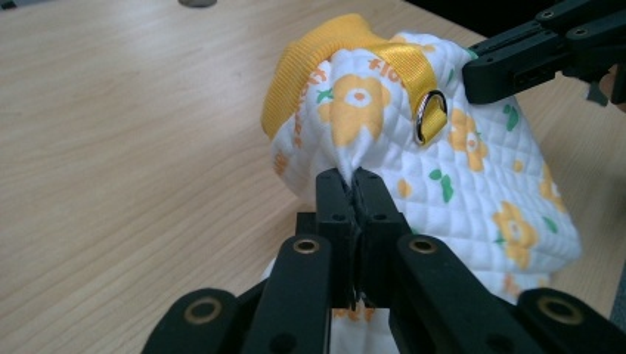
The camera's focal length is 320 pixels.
What is the Euclidean distance between the spot at [452, 90] and the spot at [369, 199]? Measure in mm. A rough figure will do. Digits only.
97

What is the Euclidean distance between the spot at [338, 78] and the spot at [161, 310]? Measure in mm. A rough figure will do. Digits only.
156

What is the Euclidean distance between the spot at [40, 288] and the spot at [127, 25]? Measure in mm. A rough figure will do. Digits only.
299

Please tell me the depth of the spot at [127, 25] as seen from the camera. Measure in mm. A rough figure will do. Digits only.
357

Tell me which of the spot at [338, 78] and the spot at [161, 310] is more distant from the lens.
spot at [161, 310]

distance from camera to the spot at [40, 288]? Measure in mm. A rough figure will do. Digits only.
176

Estimate the distance between the camera and the spot at [281, 232]. Measure in mm. A rough figure will do. Digits only.
213

Tell me how far into the scene the spot at [369, 199] sits, measured from the camera. Measure in mm. A rough figure will do. Digits only.
82

